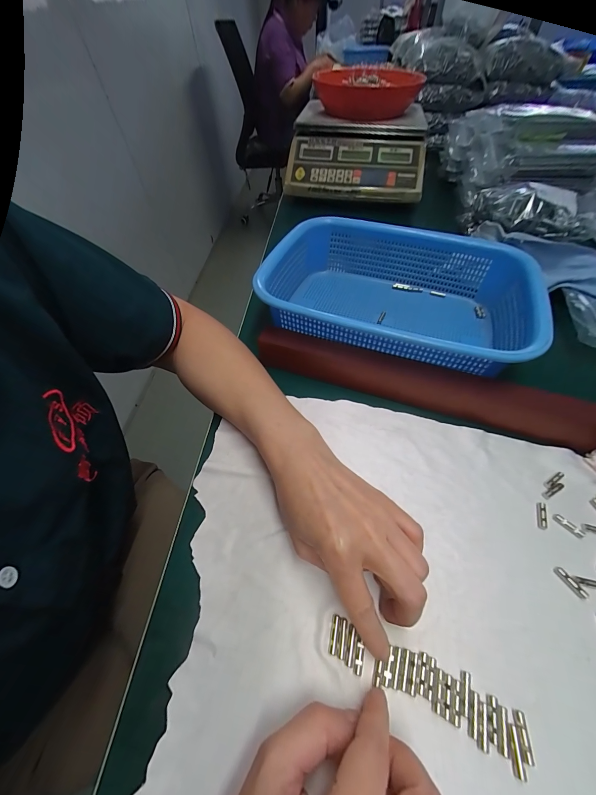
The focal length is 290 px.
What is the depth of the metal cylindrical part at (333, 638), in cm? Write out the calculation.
Endpoints: (336, 614), (332, 656)
Actual size ≈ 2.7 cm
Apparent size = √((336 − 332)² + (656 − 614)²) = 42 px
Distance from the camera = focal length × actual size ÷ apparent size = 290 × 2.7 ÷ 42 = 18.6 cm
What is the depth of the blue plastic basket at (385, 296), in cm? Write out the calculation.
Endpoints: (260, 264), (553, 332)
Actual size ≈ 36.0 cm
Apparent size = √((553 − 260)² + (332 − 264)²) = 301 px
Distance from the camera = focal length × actual size ÷ apparent size = 290 × 36.0 ÷ 301 = 34.7 cm
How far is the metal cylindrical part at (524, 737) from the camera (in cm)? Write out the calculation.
Endpoints: (517, 709), (530, 766)
Actual size ≈ 3.2 cm
Apparent size = √((530 − 517)² + (766 − 709)²) = 58 px
Distance from the camera = focal length × actual size ÷ apparent size = 290 × 3.2 ÷ 58 = 16.0 cm
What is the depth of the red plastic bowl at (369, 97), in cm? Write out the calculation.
Endpoints: (312, 83), (425, 83)
Actual size ≈ 21.0 cm
Apparent size = 425 − 312 = 113 px
Distance from the camera = focal length × actual size ÷ apparent size = 290 × 21.0 ÷ 113 = 53.9 cm
